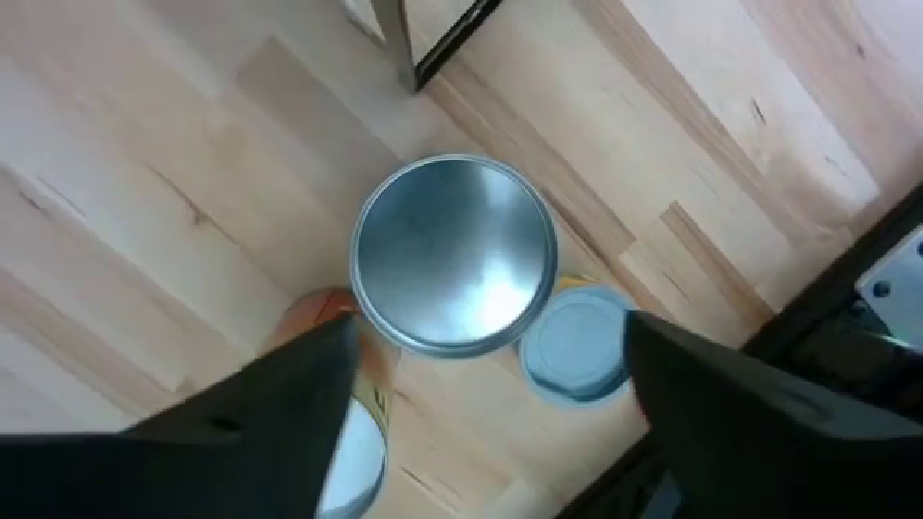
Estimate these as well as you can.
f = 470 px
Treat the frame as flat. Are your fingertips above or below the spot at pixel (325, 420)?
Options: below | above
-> above
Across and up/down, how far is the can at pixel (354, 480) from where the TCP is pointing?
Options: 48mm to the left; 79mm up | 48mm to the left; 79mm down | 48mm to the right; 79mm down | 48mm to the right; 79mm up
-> 48mm to the left; 79mm down
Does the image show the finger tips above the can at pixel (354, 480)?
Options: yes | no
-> yes
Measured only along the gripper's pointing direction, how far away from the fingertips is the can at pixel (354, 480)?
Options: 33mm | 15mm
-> 33mm
